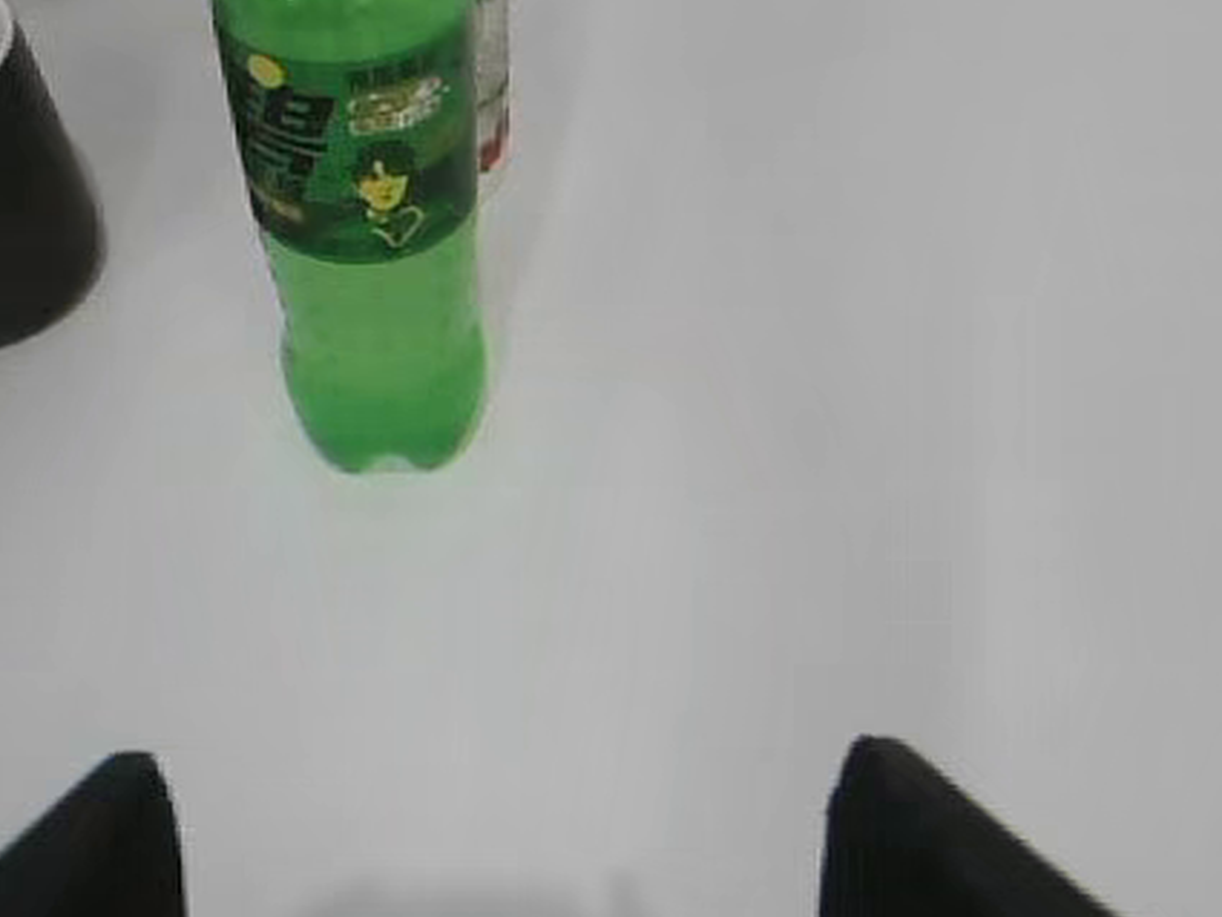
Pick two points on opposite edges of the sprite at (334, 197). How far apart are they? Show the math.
Physical span ≈ 4.9 cm
Opposite edges: (252, 200), (476, 194)
Span in the image = sqrt((476 - 252)^2 + (200 - 194)^2) = 224 px
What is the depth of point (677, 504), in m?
0.374
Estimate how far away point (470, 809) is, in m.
0.322
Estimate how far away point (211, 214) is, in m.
0.444
